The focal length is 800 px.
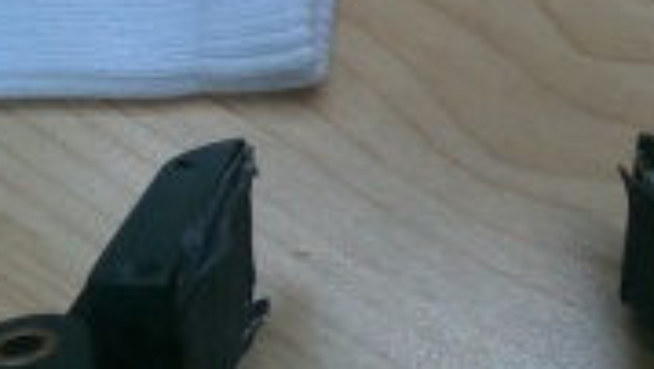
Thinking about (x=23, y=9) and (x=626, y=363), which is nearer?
(x=626, y=363)

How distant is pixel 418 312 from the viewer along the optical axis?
0.370 feet

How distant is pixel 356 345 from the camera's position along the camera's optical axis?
112mm

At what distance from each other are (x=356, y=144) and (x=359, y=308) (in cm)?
2.8

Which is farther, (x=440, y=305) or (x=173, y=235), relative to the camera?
(x=440, y=305)

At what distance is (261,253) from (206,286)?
46mm

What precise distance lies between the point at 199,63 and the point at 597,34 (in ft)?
0.221

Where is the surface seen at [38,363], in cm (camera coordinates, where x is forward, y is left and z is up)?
(6.4, 2.3, -1.4)

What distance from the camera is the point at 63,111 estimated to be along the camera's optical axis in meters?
0.140

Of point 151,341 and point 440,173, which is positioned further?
point 440,173

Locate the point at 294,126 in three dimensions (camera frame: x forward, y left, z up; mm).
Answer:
(131, 5, 10)

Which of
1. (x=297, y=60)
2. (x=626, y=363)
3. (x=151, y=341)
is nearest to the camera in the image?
(x=151, y=341)

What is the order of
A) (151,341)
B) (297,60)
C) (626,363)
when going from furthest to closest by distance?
(297,60)
(626,363)
(151,341)

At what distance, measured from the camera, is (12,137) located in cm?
13.9

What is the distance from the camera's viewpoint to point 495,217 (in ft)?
0.387

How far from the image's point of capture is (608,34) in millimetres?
131

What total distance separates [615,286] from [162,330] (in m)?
0.069

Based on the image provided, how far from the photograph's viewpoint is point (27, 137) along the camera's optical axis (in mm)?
139

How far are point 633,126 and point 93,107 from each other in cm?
9.0

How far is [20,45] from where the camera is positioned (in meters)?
0.145

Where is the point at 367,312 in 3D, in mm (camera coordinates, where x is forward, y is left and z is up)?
(114, -6, -18)

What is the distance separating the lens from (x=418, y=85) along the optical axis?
0.431 ft

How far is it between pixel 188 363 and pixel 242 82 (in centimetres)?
7.0
